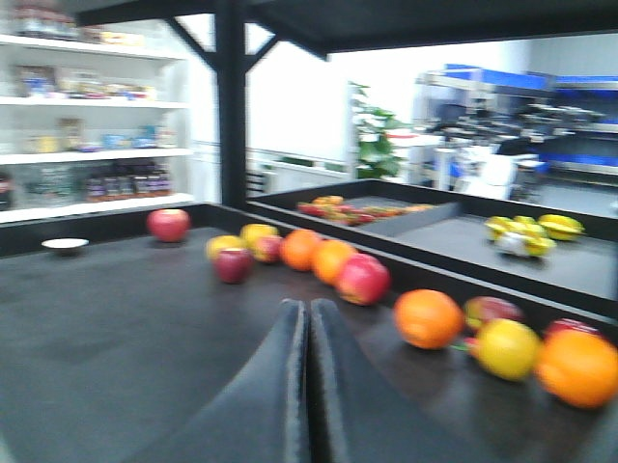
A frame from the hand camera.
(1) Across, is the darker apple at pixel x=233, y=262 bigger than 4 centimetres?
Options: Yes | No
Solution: Yes
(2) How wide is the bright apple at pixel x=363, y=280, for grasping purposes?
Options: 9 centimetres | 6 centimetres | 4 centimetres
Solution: 9 centimetres
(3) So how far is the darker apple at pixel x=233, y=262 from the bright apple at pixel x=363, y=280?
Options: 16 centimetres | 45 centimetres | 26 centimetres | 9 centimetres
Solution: 26 centimetres
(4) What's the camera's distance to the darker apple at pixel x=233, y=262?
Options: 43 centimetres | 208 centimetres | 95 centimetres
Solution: 95 centimetres
